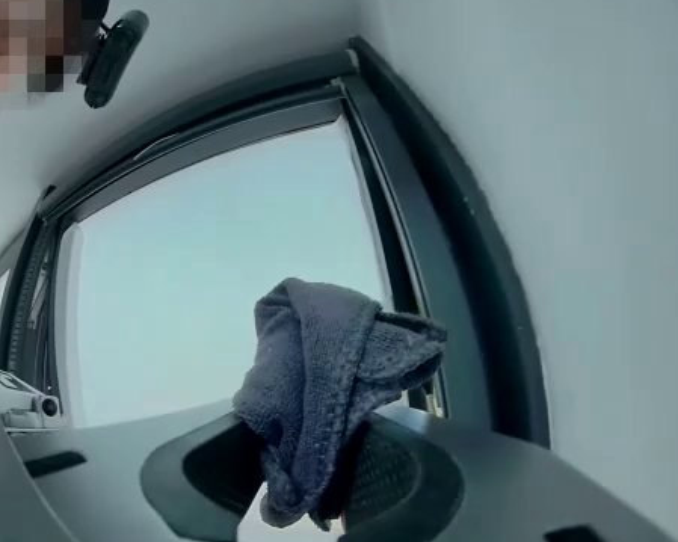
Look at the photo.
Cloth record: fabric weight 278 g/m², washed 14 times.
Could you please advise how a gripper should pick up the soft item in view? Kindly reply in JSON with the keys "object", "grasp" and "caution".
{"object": "crumpled cloth", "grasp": "pinch a thick fold near the middle and lift slowly", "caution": "keep loose corners from snagging on nearby edges"}
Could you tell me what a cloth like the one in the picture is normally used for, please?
Wiping, cleaning or drying things.
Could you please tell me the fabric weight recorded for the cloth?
278 g/m²
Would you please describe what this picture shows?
A wide-angle view shows a crumpled dark blue-grey cloth held between the dark jaws of a gripper, with a dark-framed window-like panel and pale walls behind it.
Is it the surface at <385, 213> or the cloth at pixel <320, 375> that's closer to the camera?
The cloth at pixel <320, 375>.
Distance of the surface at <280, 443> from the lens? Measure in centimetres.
~6.7cm.
